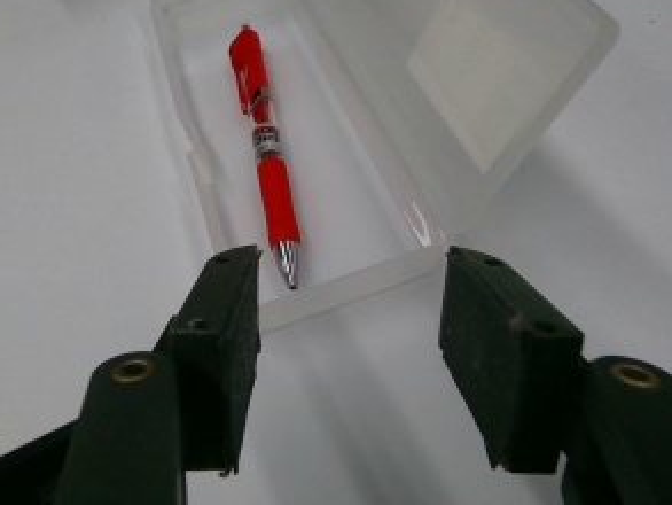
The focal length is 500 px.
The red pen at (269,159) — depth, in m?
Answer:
approximately 0.194 m
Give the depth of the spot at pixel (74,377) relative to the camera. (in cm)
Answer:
approximately 16.6 cm
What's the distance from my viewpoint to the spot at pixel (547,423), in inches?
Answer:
approximately 2.9 in
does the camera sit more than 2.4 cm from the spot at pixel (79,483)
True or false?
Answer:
true
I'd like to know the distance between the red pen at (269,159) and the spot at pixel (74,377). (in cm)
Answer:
approximately 10.6 cm
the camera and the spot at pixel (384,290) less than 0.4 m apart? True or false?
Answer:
true
